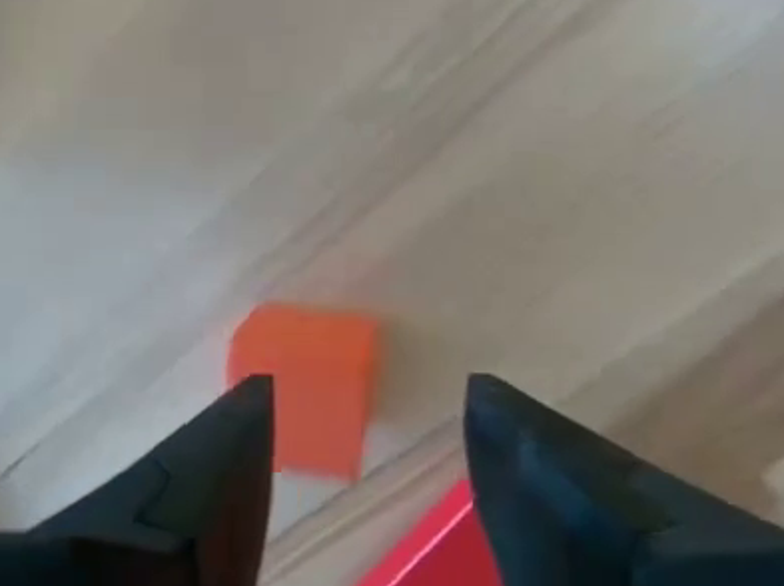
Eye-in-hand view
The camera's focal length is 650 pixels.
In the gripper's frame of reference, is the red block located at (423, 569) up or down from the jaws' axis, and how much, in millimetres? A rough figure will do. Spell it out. down: seventy-two millimetres
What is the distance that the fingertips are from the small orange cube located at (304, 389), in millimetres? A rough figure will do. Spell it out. forty-eight millimetres
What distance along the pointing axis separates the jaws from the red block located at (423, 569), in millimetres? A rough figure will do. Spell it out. forty millimetres
